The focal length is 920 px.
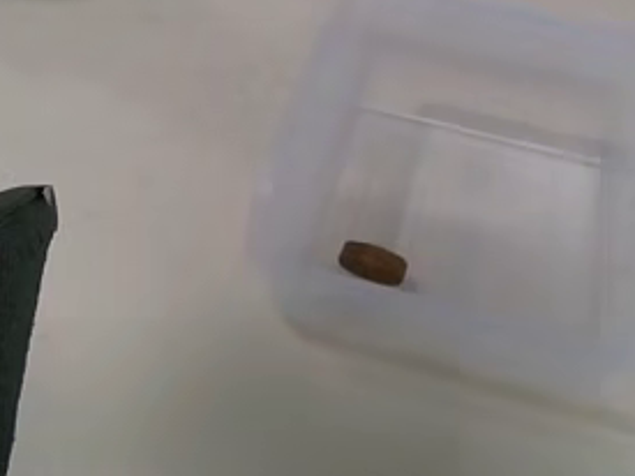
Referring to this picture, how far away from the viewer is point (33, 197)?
9.7 centimetres

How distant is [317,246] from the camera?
275mm

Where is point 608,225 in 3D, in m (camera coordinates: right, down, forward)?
(0.092, -0.005, 0.292)

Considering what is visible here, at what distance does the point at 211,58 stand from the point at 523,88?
114mm

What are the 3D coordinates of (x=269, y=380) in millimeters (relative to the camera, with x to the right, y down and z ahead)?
(-13, 36, 243)

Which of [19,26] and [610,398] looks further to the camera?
[19,26]

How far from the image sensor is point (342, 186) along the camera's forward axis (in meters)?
0.292

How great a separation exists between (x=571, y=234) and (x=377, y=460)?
0.102m

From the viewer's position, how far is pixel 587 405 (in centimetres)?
24.7

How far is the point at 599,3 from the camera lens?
373mm

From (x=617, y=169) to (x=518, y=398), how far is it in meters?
0.101

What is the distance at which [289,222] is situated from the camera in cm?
27.9

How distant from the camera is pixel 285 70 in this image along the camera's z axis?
0.325m

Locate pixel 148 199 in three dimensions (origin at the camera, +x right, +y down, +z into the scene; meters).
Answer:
(-0.052, -0.012, 0.280)

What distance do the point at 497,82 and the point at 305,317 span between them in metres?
0.129

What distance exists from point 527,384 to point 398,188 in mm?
76

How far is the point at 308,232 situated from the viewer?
0.278 meters

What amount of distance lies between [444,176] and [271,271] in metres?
0.070

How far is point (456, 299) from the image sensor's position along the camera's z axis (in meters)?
0.267
